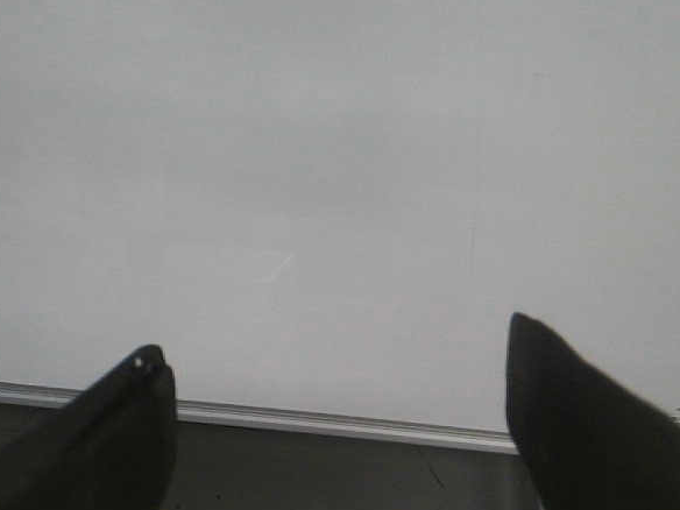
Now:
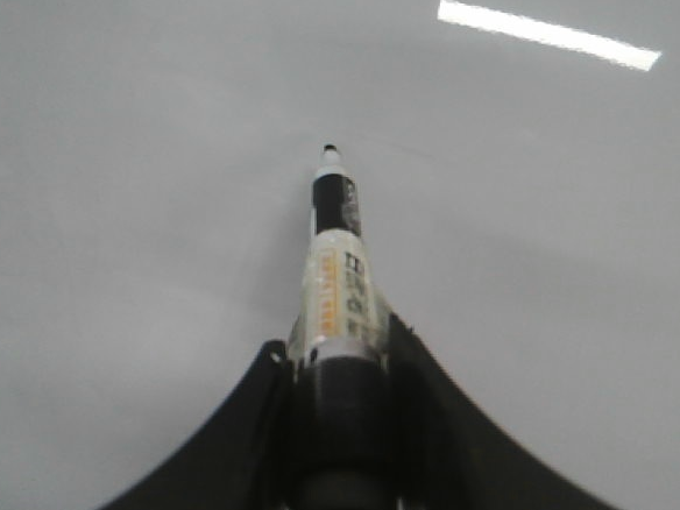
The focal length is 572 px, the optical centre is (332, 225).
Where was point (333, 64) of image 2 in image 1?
out of view
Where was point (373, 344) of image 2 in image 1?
moved
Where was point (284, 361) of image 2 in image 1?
on the gripper
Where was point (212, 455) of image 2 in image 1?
on the gripper
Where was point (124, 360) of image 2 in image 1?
[30, 163]
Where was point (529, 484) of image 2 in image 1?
on the gripper
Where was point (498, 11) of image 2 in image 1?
out of view
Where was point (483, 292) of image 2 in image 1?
[280, 37]
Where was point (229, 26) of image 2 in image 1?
out of view
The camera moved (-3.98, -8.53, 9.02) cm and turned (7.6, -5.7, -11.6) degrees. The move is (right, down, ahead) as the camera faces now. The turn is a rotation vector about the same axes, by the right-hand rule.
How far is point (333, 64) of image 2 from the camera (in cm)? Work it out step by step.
Same point in image 1: out of view, so can't triangulate
Depth by eye ≈ 21.5 cm
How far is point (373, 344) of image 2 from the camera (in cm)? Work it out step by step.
Same point in image 1: it moved, so can't triangulate
Depth by eye ≈ 10.8 cm
